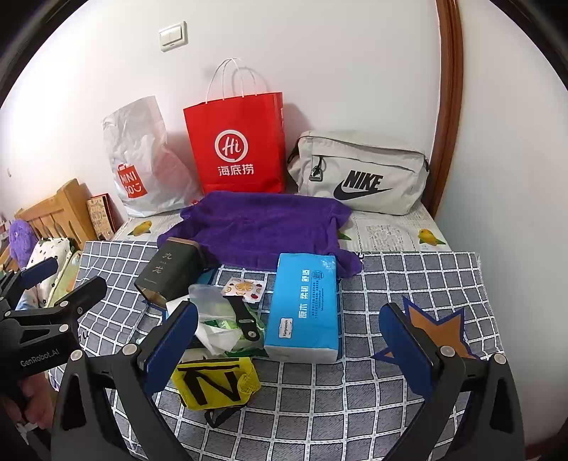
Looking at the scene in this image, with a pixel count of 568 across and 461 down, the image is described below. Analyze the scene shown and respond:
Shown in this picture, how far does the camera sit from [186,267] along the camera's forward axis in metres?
0.338

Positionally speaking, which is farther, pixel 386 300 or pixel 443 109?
pixel 443 109

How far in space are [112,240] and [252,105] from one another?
0.522 m

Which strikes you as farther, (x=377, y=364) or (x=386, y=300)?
(x=386, y=300)

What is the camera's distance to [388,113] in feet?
1.668

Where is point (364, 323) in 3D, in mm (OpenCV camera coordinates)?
(115, 123, 300)

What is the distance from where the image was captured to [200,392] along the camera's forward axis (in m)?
0.199

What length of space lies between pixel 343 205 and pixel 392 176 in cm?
14.2

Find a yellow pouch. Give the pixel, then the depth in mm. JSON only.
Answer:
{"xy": [216, 384], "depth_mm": 208}

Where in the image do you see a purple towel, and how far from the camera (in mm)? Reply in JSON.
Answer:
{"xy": [262, 227], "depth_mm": 472}

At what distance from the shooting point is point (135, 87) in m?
0.440

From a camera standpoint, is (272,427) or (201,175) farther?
(201,175)

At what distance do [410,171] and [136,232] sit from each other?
738 mm

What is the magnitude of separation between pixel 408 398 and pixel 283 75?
71.7 cm

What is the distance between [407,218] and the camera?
500 mm

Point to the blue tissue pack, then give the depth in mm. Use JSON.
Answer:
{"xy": [304, 304], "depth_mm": 267}

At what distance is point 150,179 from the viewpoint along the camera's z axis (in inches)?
17.61

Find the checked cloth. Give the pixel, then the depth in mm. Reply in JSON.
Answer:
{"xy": [408, 277], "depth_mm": 351}

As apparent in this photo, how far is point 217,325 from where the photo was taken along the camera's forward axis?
9.95 inches

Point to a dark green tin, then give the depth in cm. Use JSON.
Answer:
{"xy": [168, 271], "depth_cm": 31.2}

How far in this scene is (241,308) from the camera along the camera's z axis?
29.2cm

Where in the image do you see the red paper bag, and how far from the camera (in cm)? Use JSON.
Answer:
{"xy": [235, 149], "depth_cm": 48.3}

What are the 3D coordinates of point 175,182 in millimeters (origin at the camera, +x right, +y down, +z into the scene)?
(-297, -157, 508)
